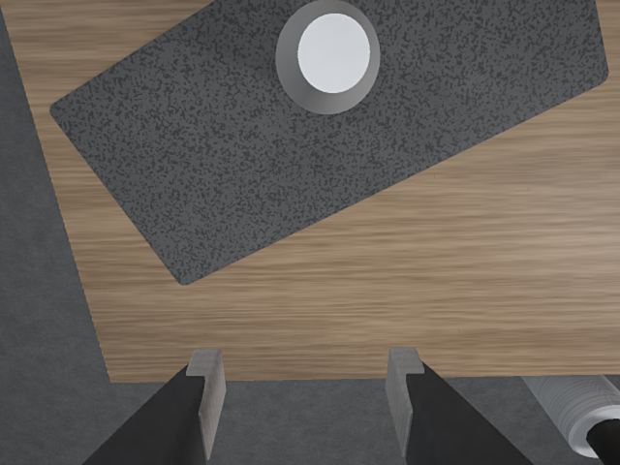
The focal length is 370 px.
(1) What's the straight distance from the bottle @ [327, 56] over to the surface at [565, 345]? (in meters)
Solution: 0.443
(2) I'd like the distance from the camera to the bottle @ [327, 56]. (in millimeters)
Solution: 155
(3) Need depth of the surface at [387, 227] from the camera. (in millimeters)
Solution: 368
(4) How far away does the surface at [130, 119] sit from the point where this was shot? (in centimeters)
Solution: 32.6
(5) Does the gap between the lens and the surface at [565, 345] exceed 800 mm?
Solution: No
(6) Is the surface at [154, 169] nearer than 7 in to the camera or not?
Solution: No
